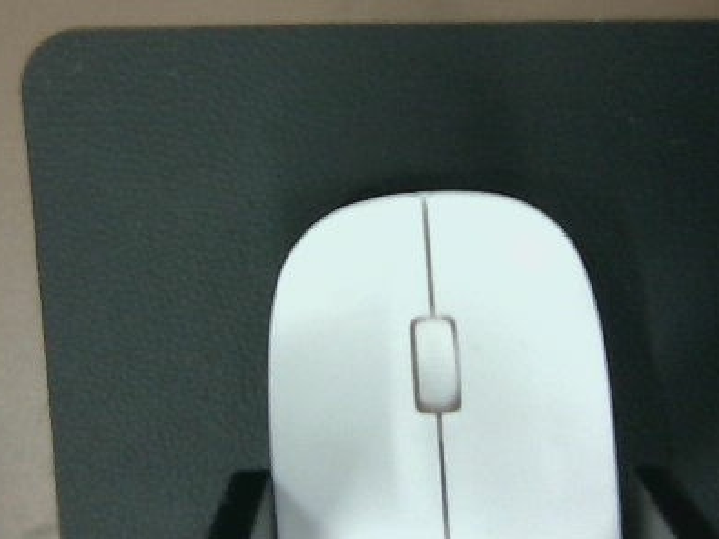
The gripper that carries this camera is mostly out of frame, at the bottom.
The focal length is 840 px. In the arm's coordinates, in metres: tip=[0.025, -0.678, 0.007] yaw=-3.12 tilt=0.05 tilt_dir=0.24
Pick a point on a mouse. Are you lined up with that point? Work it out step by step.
Mouse: at (445, 450)
Spot straight below the gripper: (450, 514)
Error right in the picture ≈ -0.002 m
Error up in the picture ≈ 0.020 m
Picture right, in the arm's axes = (cos(yaw), sin(yaw)) = (cos(-3.12), sin(-3.12)) = (-1.000, -0.022)
Picture up, in the arm's axes = (-sin(yaw), cos(yaw)) = (0.022, -1.000)
Move = error right × picture right + error up × picture up = -0.002 × (-1.000, -0.022) + 0.020 × (0.022, -1.000) = (0.002, -0.020) m
Goal = tip + move = (0.025, -0.678) + (0.002, -0.020) = (0.027, -0.698) m
Distance to move = √(0.002² + (-0.020)²) = 0.02010 m
Lined up (within 0.02 m)? 0.02010 ≥ 0.02, so no
